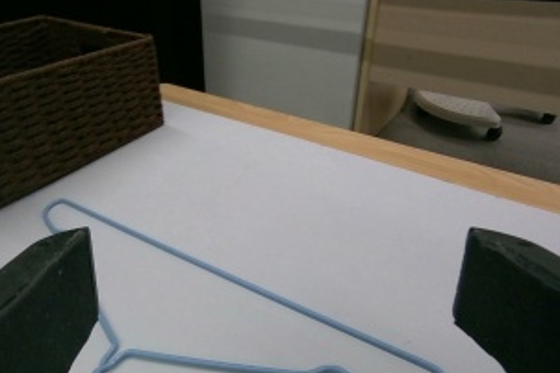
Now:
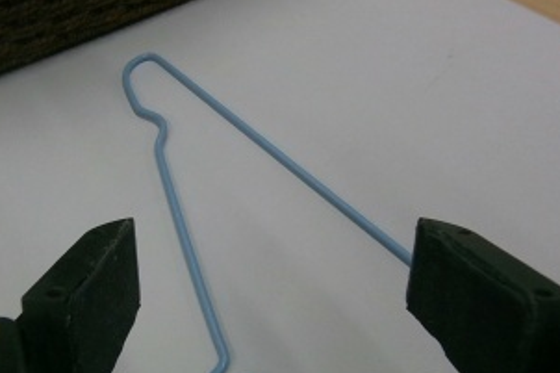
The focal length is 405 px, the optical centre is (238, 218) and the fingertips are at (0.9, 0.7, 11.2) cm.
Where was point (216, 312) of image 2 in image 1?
[109, 322]
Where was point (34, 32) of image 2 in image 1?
out of view
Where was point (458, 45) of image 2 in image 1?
[251, 160]
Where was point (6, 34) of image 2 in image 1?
out of view
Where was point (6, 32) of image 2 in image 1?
out of view
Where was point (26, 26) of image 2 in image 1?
out of view
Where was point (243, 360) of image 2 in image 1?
[128, 341]
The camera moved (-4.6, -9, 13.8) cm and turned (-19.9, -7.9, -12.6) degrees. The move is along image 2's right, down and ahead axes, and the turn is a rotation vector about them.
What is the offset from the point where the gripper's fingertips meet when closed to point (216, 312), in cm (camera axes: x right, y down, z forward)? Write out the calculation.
In image 1: (109, 322)
Lens distortion: small
Without the rotation = (109, 322) rotated by (19.9, 7.9, 12.6) degrees = (167, 156)
Shift in y = 156 − 312 = -156 px
Pixels from centre = 156 − 218 = -62 px
Depth = (focal length × move down − pixels from centre × move ahead) / shift = (405 × (-9) − (-62) × 13.8) / (-156) = (-3645 − (-855.6)) / (-156) = -2789.4 / (-156) = 17.9 cm
Right of the camera = (x − centre x) × depth / focal length = (216 − 238) × 17.9 / 405 = -1.0 cm
Down from the camera = (y − centre y) × depth / focal length = (312 − 218) × 17.9 / 405 = 4.2 cm
From the fingertips = (right, down, depth) − fingertips = (-1.0, 4.2, 17.9) − (0.9, 0.7, 11.2) = (-1.9, 3.5, 6.7) cm
Is that point where the fingertips would close? no
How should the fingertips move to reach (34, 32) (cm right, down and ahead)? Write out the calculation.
In image 1: out of view, so can't triangulate
Depth ≈ 25.5 cm
Right of the camera ≈ -13.0 cm
Down from the camera ≈ -11.8 cm
From the fingertips = (right, down, depth) − fingertips = (-13.0, -11.8, 25.5) − (0.9, 0.7, 11.2) = (-13.9, -12.5, 14.3) cm
Is that point where the fingertips would close? no
